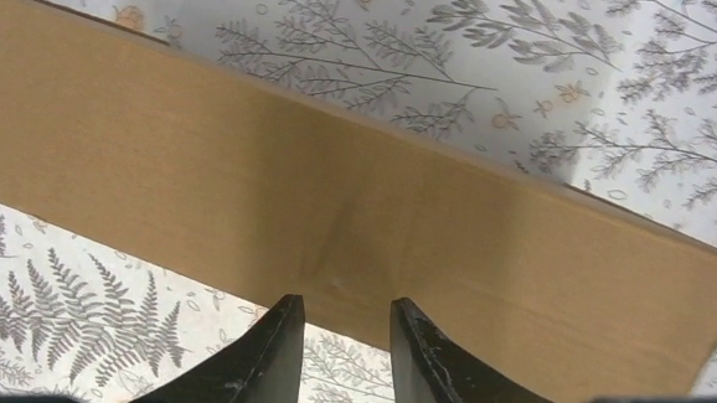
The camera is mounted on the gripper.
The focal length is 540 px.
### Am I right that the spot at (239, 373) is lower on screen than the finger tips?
Yes.

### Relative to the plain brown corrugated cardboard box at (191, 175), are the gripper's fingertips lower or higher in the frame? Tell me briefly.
In the frame, the gripper's fingertips appear lower than the plain brown corrugated cardboard box at (191, 175).

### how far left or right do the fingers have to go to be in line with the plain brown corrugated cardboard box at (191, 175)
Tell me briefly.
4.4 cm to the left.

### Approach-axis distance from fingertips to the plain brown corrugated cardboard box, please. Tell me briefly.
Roughly 3.1 cm ahead of the tips.

